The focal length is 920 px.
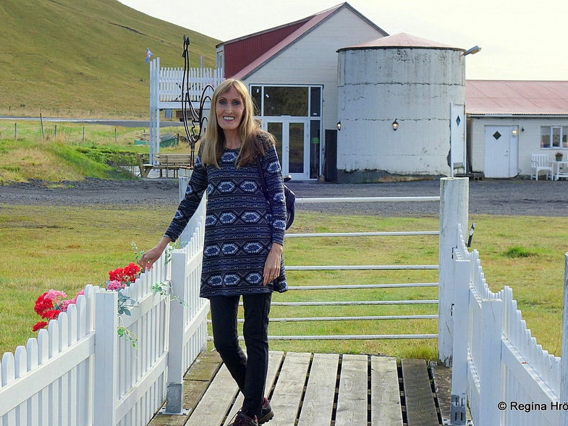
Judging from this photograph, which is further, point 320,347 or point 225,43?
point 225,43

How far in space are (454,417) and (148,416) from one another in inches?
65.4

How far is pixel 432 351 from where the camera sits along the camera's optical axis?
22.0 ft

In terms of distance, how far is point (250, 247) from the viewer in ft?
14.4

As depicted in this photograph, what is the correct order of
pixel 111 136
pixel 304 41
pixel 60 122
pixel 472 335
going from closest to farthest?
pixel 472 335 < pixel 304 41 < pixel 111 136 < pixel 60 122

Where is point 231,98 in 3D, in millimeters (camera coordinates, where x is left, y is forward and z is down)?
(257, 4451, -559)

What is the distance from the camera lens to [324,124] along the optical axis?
33.8m

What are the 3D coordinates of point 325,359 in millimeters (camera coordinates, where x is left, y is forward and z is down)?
(-295, 6436, 1032)

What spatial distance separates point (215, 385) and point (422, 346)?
9.04 feet

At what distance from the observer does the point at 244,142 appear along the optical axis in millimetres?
4409

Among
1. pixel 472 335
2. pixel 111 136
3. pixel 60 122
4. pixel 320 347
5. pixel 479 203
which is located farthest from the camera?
pixel 60 122

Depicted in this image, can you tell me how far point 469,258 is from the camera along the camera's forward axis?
5.01m

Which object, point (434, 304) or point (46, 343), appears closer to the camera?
point (46, 343)

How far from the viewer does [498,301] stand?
3.71m

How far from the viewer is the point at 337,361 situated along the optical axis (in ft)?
20.9

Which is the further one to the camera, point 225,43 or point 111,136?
point 111,136

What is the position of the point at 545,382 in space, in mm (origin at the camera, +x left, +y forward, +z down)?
(-842, 2960, 546)

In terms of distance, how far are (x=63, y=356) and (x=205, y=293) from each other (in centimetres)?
119

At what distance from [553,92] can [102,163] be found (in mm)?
18877

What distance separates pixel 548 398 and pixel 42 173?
2701 cm

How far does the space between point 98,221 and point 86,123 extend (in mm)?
52065

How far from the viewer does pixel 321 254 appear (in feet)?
46.9

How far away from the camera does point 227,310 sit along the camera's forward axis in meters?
4.49
